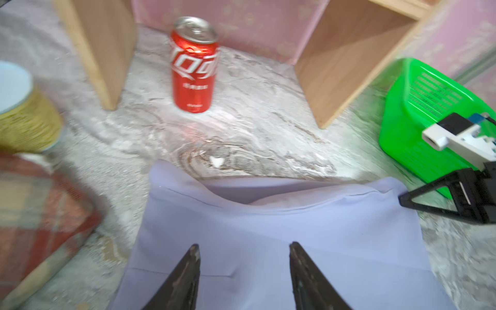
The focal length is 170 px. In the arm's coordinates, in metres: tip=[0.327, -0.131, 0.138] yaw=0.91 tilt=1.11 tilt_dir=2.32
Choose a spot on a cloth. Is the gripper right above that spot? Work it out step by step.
Cloth: at (357, 233)
Spot straight below the gripper: (213, 267)
Gap right in the picture ≈ 0.209 m
Gap up in the picture ≈ 0.042 m
Picture right, in the arm's axes = (cos(yaw), sin(yaw)) = (cos(0.91), sin(0.91)) = (0.614, 0.790)
Picture up, in the arm's axes = (-sin(yaw), cos(yaw)) = (-0.790, 0.614)
Move = gap right · picture right + gap up · picture up = 0.209 · (0.614, 0.790) + 0.042 · (-0.790, 0.614) = (0.095, 0.191) m
New position = tip + move = (0.327, -0.131) + (0.095, 0.191) = (0.422, 0.060) m
Distance to move = √(0.095² + 0.191²) = 0.213 m
Lined up (within 0.02 m)? 0.213 ≥ 0.02, so no
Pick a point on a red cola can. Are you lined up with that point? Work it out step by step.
Red cola can: at (193, 36)
Spot straight below the gripper: (213, 267)
Gap right in the picture ≈ -0.063 m
Gap up in the picture ≈ 0.215 m
Picture right, in the arm's axes = (cos(yaw), sin(yaw)) = (cos(0.91), sin(0.91)) = (0.614, 0.790)
Picture up, in the arm's axes = (-sin(yaw), cos(yaw)) = (-0.790, 0.614)
Move = gap right · picture right + gap up · picture up = -0.063 · (0.614, 0.790) + 0.215 · (-0.790, 0.614) = (-0.209, 0.082) m
New position = tip + move = (0.327, -0.131) + (-0.209, 0.082) = (0.118, -0.049) m
Distance to move = √((-0.209)² + 0.082²) = 0.225 m
Lined up (within 0.02 m)? 0.225 ≥ 0.02, so no
